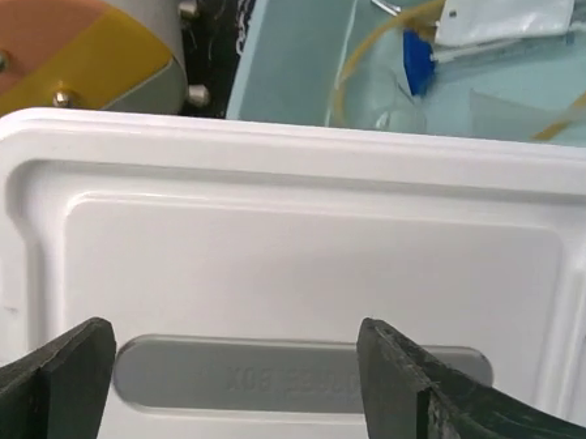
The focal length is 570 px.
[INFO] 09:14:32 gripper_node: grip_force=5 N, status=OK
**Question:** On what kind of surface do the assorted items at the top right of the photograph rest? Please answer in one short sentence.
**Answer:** They rest on a pale blue-green surface.

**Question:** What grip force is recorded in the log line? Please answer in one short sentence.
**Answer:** The recorded grip force is 5 N.

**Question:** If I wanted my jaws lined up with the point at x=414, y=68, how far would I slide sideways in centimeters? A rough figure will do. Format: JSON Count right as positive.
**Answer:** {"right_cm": 13}

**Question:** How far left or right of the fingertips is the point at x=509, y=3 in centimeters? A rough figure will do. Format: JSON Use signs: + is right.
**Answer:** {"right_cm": 20}

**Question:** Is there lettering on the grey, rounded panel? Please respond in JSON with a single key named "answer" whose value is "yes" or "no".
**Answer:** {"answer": "yes"}

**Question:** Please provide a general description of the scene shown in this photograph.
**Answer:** Two dark gripper fingers extend over a white plastic surface with a raised rim and a grey, rounded panel bearing embossed lettering. Behind it, a pale blue-green surface holds assorted items, including yellowish tubing, a blue object and a white, flat item. A rounded object with orange, yellow and grey areas is partly visible in the upper left corner.

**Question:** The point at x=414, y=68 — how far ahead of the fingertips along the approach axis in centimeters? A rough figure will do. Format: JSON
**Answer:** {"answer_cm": 33}

